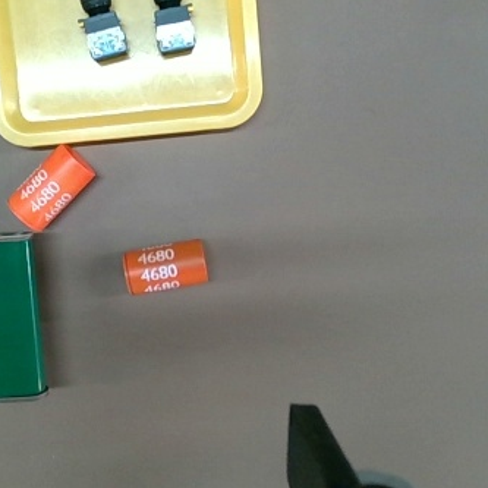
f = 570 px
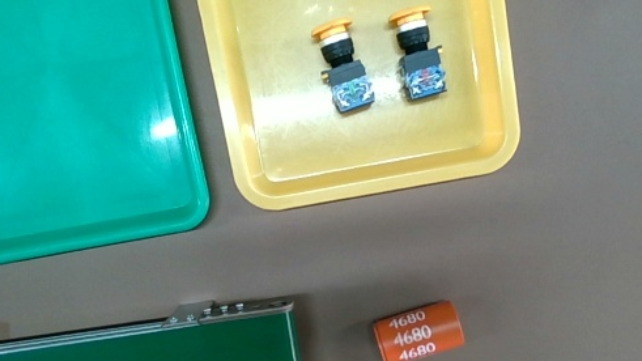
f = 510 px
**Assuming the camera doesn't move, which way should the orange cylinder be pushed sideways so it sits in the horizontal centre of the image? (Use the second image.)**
left

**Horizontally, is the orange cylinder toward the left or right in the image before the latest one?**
left

